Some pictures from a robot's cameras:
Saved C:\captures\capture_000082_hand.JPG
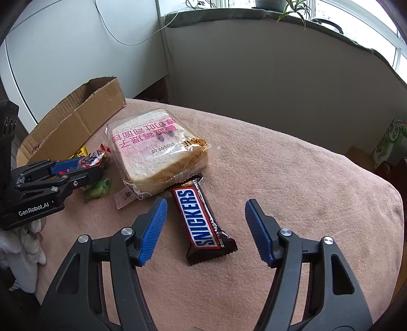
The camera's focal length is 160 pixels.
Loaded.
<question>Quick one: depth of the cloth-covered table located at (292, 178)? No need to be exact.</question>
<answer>15 cm</answer>
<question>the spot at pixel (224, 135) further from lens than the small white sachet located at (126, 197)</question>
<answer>yes</answer>
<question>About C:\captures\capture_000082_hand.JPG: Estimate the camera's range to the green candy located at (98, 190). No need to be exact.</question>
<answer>16 cm</answer>
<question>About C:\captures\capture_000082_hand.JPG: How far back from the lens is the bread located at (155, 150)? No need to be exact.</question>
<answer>14 cm</answer>
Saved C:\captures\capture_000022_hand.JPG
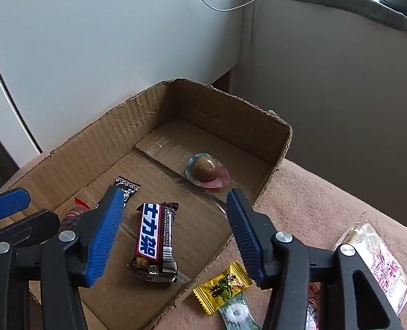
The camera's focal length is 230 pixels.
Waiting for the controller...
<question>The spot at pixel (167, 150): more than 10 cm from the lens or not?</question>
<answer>yes</answer>
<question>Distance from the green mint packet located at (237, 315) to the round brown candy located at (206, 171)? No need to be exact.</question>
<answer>15 cm</answer>
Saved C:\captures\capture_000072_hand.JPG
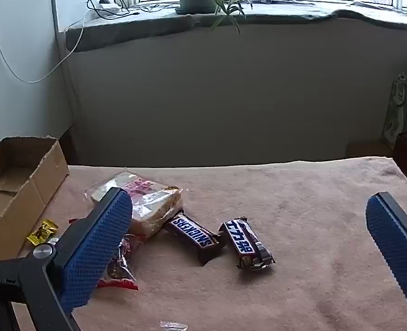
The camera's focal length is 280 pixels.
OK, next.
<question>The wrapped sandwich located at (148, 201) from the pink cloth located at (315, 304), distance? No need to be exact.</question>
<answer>22 cm</answer>
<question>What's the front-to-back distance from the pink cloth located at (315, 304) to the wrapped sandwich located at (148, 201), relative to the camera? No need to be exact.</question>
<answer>10 cm</answer>
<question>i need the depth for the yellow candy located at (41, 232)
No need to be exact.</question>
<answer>35 cm</answer>
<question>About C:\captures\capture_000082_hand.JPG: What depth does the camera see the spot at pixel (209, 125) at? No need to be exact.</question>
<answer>21 cm</answer>
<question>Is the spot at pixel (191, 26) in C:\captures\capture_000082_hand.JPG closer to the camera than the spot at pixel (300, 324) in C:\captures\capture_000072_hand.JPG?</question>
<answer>no</answer>
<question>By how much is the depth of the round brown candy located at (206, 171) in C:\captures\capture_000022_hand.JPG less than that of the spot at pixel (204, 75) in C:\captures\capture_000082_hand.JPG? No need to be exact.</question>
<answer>39 cm</answer>
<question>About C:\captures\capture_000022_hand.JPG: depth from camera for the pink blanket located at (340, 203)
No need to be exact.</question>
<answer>24 cm</answer>
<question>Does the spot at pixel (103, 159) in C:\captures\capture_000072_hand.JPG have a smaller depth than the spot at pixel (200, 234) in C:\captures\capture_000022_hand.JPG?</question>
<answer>no</answer>
